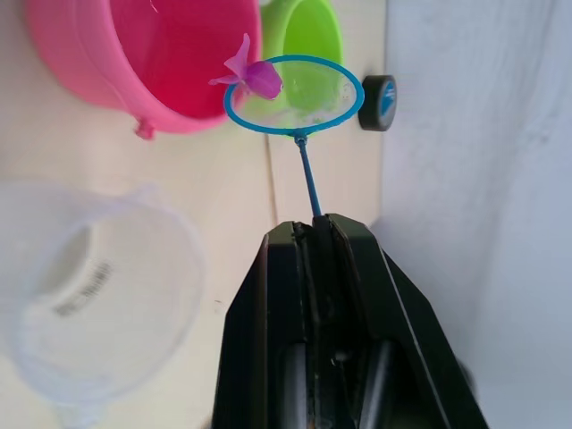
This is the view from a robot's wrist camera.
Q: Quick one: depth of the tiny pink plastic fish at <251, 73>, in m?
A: 0.197m
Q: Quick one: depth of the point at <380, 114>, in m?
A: 0.522m
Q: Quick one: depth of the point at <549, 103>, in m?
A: 0.534m
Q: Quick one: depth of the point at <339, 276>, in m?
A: 0.069m
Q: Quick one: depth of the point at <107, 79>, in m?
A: 0.162m
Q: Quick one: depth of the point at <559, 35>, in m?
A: 0.493m
